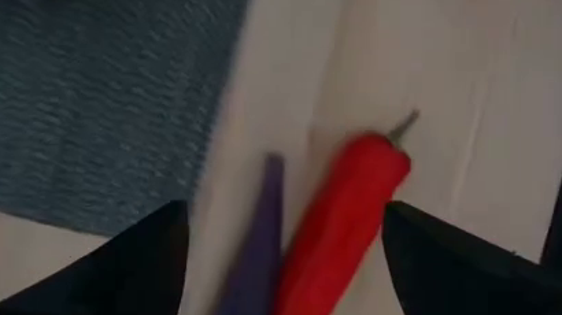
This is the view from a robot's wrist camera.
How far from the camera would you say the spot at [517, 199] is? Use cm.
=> approx. 28.0 centimetres
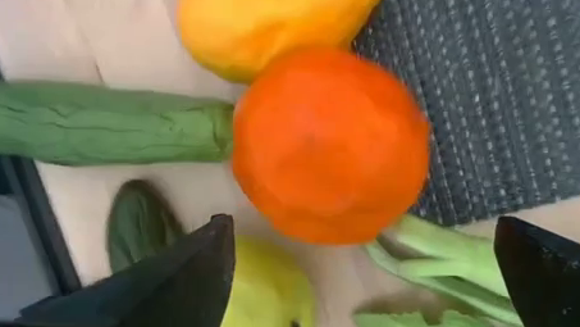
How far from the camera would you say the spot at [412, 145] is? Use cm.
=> approx. 13.0 centimetres
